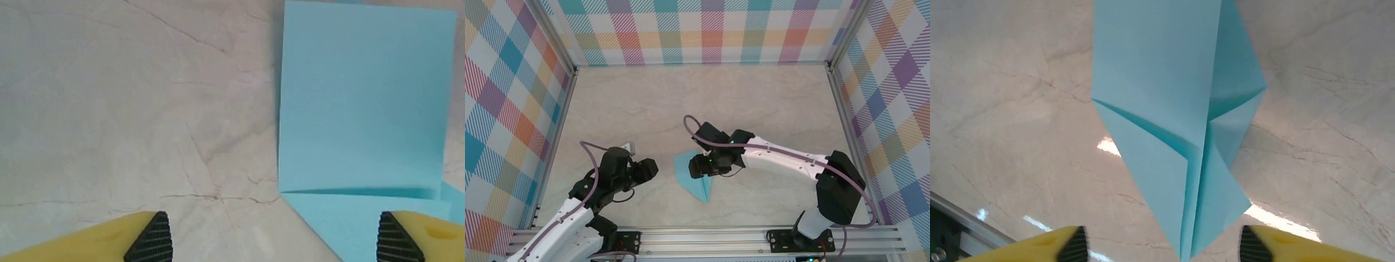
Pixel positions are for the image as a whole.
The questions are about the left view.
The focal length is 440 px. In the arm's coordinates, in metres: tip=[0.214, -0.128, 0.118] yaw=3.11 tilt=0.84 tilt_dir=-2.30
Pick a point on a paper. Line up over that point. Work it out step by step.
Paper: pixel (365, 95)
Where the gripper would land: (123, 187)
Offset right in the picture ~ 0.116 m
Offset up in the picture ~ 0.042 m
Picture right, in the arm's axes = (cos(yaw), sin(yaw)) = (cos(3.11), sin(3.11)) = (-1.000, 0.032)
Picture up, in the arm's axes = (-sin(yaw), cos(yaw)) = (-0.032, -1.000)
Move = offset right * picture right + offset up * picture up = 0.116 * (-1.000, 0.032) + 0.042 * (-0.032, -1.000) = (-0.117, -0.038) m
Target = tip + move = (0.214, -0.128) + (-0.117, -0.038) = (0.097, -0.166) m
Distance to move = sqrt((-0.117)**2 + (-0.038)**2) = 0.123 m
Lined up already (within 0.02 m)? 0.123 >= 0.02, so no
